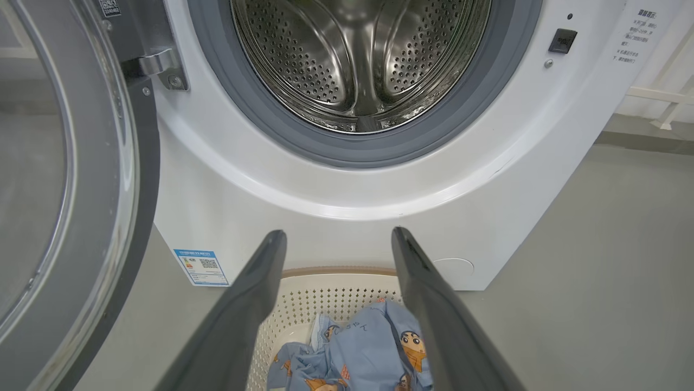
Prompt: Camera-to-clothes @ [368, 347] range?
Response: ~14.0 inches

Prompt: How much more remote from the camera is the surface at [553, 96] than the washing machine door @ [81, 190]?
Response: ~4.3 inches

Prompt: Estimate how far from the lens the surface at [186, 241] is.
Response: ~16.2 inches

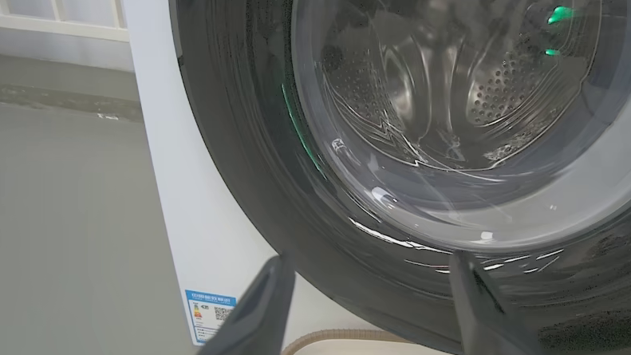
Prompt: Camera-to-surface at [263, 176] range?
Response: ~15.3 inches

Prompt: How much more remote from the camera is the surface at [115, 76] than the surface at [187, 308]?
Response: ~32.5 inches

Prompt: Estimate how far from the lens the surface at [28, 155] is.
Response: ~41.0 inches

